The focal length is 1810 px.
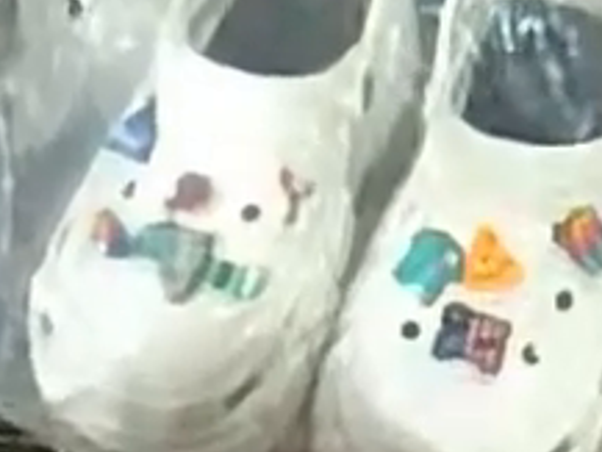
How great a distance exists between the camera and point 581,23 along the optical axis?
709mm

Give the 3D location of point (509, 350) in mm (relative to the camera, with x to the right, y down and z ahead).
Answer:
(75, 45, 652)

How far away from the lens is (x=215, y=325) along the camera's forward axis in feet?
2.148

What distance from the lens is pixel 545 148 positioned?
66.0 cm

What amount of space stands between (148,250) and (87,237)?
2.9cm

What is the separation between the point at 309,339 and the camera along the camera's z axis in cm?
67.2

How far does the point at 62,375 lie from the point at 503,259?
166 millimetres

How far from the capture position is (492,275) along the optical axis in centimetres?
65.8

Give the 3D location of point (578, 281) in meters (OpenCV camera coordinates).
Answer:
(0.102, 0.021, 0.667)

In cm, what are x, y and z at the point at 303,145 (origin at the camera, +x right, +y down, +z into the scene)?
(0.1, -3.0, 67.2)

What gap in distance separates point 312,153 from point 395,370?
0.085m

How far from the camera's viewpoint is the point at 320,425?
2.176ft

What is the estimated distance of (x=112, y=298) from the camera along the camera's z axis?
67.7cm

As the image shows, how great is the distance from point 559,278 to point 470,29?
0.099 m

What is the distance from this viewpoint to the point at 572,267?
26.23 inches

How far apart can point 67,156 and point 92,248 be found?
4.6cm

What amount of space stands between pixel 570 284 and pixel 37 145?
219 millimetres

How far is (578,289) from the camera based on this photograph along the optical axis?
66.7 centimetres
